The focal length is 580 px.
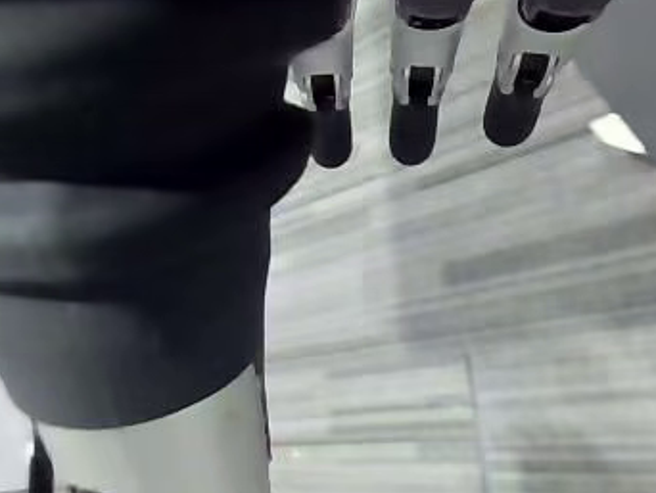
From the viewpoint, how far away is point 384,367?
68.8 cm

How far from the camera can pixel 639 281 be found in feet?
1.730

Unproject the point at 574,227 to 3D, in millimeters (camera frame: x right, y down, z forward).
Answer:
(247, -19, 575)

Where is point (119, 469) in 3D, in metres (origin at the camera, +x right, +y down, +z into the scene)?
(-0.024, 0.025, 0.065)

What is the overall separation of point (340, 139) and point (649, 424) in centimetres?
47.6

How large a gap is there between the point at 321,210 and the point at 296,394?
0.253 m

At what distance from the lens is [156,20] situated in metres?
0.047

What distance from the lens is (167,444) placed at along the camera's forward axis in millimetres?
66

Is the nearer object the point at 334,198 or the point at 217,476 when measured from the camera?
the point at 217,476

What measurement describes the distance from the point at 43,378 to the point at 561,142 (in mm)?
615

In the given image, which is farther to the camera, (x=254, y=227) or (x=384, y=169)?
(x=384, y=169)

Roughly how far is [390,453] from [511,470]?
148 mm

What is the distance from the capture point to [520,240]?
1.992 feet

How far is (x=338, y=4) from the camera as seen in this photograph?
66 millimetres

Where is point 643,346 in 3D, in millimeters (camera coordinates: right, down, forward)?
(288, 91, 514)

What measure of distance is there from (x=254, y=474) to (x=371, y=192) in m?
0.679

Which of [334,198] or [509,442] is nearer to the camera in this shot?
[509,442]

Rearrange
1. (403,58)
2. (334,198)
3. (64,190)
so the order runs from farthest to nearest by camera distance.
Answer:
1. (334,198)
2. (403,58)
3. (64,190)

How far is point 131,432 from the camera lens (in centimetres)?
6.3

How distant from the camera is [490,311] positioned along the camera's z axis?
61.3cm

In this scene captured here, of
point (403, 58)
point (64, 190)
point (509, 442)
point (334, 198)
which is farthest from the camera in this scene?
point (334, 198)

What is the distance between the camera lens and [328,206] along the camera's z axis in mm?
792

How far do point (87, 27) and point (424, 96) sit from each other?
0.120 m
